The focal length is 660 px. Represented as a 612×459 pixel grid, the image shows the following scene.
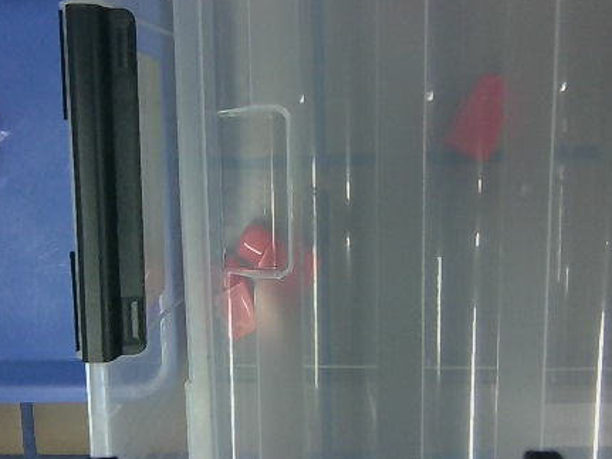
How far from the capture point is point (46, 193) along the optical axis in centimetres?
47.8

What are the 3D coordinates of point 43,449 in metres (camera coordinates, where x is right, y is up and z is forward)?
(-0.208, -0.175, 0.510)

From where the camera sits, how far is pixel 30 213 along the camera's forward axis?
1.575 feet

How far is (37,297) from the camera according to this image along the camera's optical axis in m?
0.49

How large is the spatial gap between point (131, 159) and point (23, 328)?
24.9cm

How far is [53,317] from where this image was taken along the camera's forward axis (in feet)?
1.61

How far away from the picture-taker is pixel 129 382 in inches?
13.49

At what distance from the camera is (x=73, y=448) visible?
0.51 m

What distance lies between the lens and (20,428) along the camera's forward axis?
0.51 meters

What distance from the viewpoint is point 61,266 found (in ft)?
1.59

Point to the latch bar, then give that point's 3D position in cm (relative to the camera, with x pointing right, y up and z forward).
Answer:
(108, 222), at (-9.5, 0.3, 31.2)

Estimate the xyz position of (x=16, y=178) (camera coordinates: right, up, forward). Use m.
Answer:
(-0.214, 0.038, 0.476)
